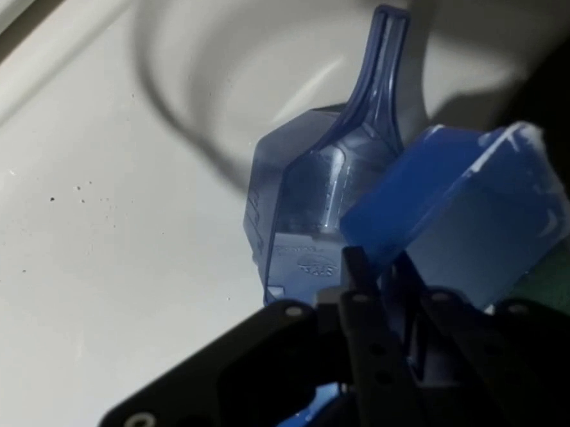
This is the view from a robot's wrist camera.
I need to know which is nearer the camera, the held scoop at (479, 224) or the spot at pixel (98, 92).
held scoop at (479, 224)
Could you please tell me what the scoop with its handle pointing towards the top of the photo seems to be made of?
Translucent plastic
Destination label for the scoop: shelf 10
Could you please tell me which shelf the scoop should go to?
Shelf 10
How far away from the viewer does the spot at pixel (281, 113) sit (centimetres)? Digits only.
24.6
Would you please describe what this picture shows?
A dark gripper is holding a blue scoop-like object above a white surface, where another translucent blue scoop is lying with its handle pointing up.
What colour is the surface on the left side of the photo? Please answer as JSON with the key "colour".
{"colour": "white"}
